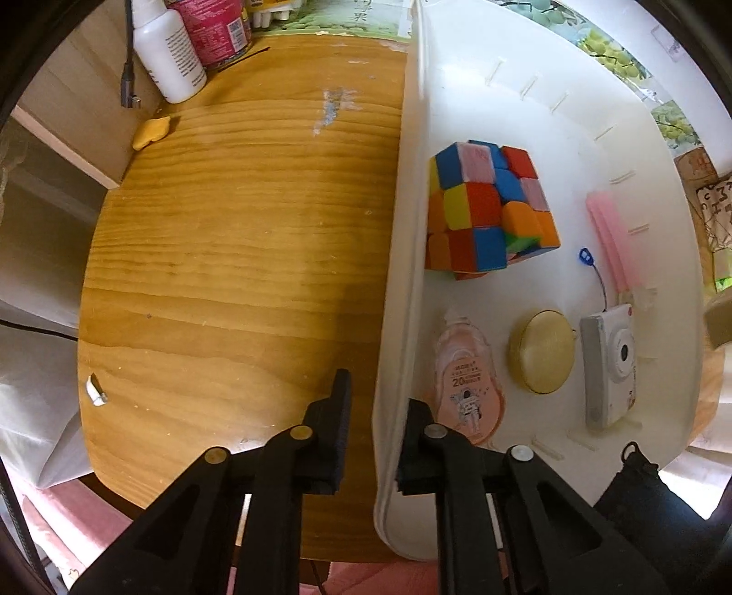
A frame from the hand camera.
> Work out how far pixel column 366, row 340 is from the camera's viewpoint.
Approximately 213 mm.
> Work out how far pixel column 479, row 218 is from the camera's viewpoint.
Approximately 139 mm.
> Work out how far pixel column 220, row 170 is from the camera's viewpoint.
Approximately 215 mm.
> Work out how far pixel column 468, row 262 is from the camera's viewpoint.
Approximately 149 mm.
> Work out how far pixel column 146, row 256 is from the camera's viewpoint.
Approximately 201 mm.
> Work out how far pixel column 454, row 351 is from the camera's viewpoint.
Approximately 195 mm.
